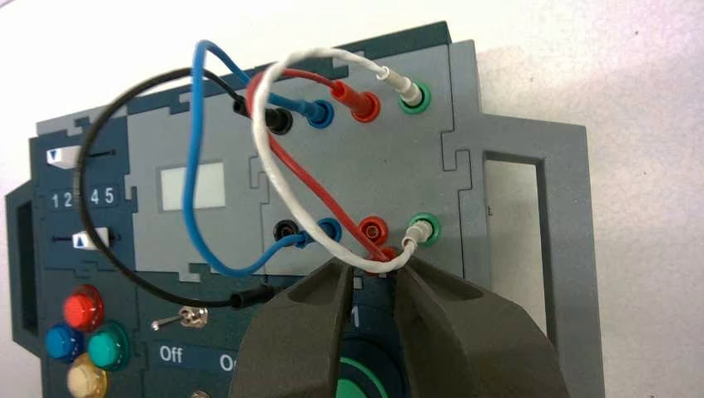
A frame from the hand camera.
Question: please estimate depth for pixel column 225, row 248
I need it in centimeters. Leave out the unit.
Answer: 19.1

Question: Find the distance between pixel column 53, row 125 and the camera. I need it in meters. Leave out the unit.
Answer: 0.248

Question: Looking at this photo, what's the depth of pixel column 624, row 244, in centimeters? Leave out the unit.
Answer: 19.4

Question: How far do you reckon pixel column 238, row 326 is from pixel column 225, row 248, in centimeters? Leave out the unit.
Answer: 4.2

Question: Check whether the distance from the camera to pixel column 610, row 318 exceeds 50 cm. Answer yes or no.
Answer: no

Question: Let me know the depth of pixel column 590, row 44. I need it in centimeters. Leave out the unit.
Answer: 19.9

